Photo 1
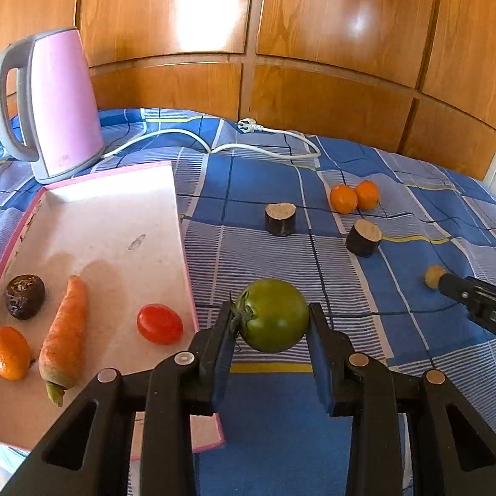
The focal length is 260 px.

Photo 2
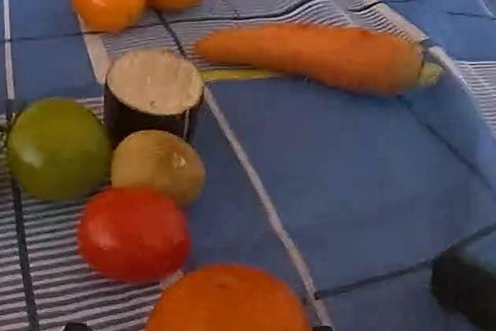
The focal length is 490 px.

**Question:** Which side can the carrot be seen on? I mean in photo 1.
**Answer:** left

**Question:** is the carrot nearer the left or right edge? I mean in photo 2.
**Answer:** right

